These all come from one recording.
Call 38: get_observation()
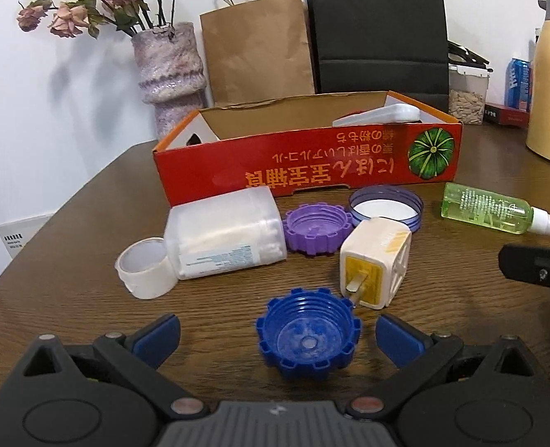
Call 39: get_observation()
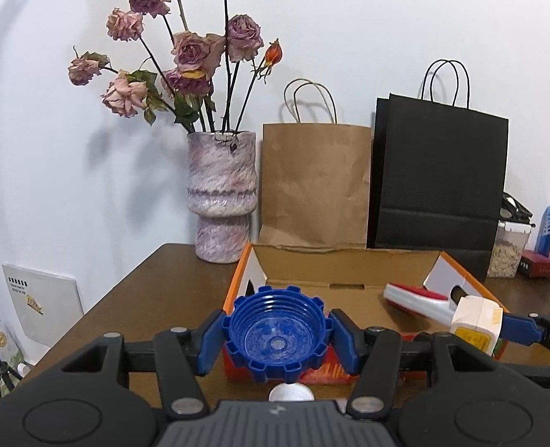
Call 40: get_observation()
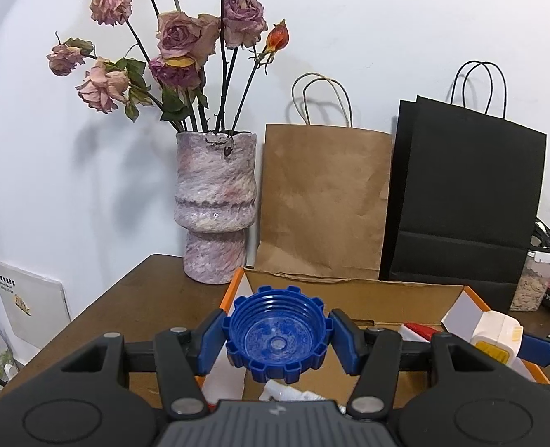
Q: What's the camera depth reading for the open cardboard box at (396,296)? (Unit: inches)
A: 15.3 in
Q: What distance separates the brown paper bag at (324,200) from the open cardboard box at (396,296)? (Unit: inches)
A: 7.0 in
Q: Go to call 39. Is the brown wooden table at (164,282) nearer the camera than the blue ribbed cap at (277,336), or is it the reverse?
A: The blue ribbed cap
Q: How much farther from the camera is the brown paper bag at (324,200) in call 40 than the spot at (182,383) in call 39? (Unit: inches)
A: 15.7 in
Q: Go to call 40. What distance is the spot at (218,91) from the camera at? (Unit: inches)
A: 20.0 in
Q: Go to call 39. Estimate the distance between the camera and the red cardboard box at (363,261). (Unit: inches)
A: 18.7 in
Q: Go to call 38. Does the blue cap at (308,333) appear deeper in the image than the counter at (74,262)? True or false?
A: False
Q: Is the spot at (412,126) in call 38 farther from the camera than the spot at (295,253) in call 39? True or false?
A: False
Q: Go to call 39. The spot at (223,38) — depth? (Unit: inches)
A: 15.1 in
